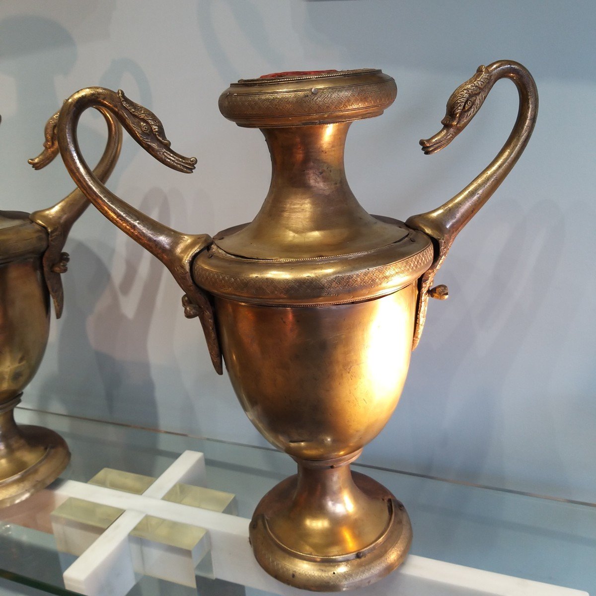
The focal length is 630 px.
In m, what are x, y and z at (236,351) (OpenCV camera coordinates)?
(-0.06, 0.05, 0.63)

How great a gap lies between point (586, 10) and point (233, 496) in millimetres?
749

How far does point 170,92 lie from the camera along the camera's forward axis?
89 centimetres

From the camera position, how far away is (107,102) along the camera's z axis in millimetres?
631

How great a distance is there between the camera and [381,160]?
81 centimetres

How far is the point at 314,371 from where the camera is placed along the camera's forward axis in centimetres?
59

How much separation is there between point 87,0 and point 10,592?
2.71ft

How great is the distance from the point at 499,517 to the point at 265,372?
426 mm

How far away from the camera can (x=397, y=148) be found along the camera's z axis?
80 centimetres

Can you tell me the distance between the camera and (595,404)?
823 mm

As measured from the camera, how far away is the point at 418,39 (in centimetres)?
75

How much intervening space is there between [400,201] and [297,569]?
0.47 metres

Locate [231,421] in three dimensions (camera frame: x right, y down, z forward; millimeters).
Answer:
(-111, 205, 1036)

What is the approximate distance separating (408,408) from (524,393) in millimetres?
163

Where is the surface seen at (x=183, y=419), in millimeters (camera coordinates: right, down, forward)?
(-197, 209, 1073)

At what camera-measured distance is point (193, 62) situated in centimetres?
86

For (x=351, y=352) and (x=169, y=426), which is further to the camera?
(x=169, y=426)

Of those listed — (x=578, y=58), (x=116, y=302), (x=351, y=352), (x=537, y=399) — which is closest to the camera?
(x=351, y=352)

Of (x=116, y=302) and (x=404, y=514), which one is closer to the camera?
(x=404, y=514)

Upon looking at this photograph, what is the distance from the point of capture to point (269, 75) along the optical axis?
591 mm

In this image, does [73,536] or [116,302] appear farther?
[116,302]

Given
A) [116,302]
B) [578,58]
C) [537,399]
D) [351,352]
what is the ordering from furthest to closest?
[116,302] > [537,399] > [578,58] > [351,352]

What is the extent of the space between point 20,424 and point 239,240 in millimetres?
665
